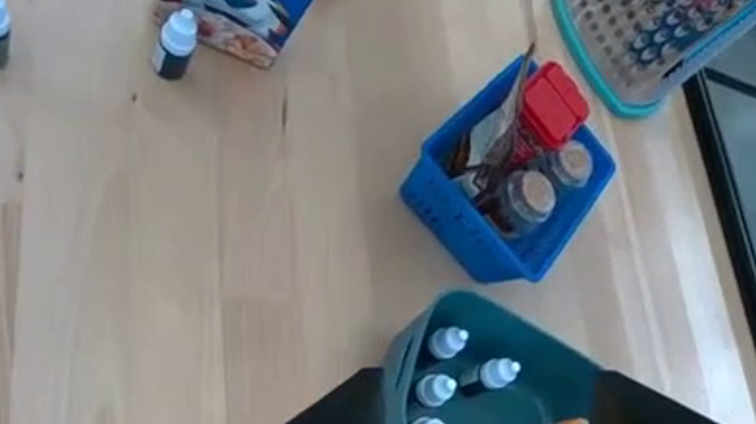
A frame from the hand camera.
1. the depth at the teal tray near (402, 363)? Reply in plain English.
Roughly 349 millimeters.
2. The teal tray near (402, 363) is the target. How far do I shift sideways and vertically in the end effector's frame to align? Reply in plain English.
It's 30 millimeters to the left and 103 millimeters down in the gripper's frame.
